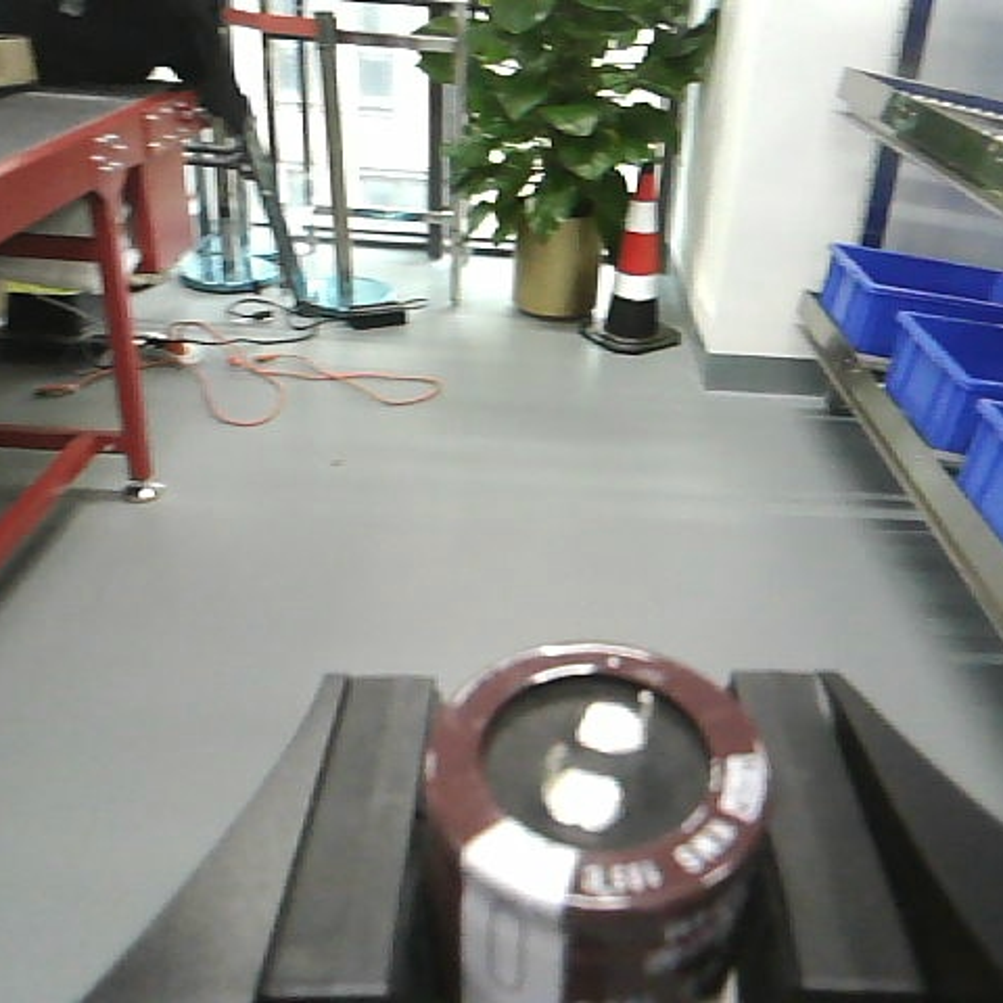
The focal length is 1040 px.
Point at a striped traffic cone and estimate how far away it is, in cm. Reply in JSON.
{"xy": [642, 260], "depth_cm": 292.9}
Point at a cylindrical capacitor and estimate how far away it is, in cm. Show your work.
Position in the image: (592, 838)
Opposite edges: (431, 823), (763, 823)
Size in the image = 763 - 431 = 332 px
Real size ~ 2.9 cm
Depth = focal length * real size / size in the image = 1040 * 2.9 / 332 = 9.1 cm
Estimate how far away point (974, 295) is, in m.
2.423
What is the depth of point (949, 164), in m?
1.821
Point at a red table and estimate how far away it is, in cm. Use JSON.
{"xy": [38, 176], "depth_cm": 164.8}
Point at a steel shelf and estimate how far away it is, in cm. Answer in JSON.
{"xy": [999, 607], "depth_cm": 151.3}
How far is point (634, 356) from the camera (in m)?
2.959
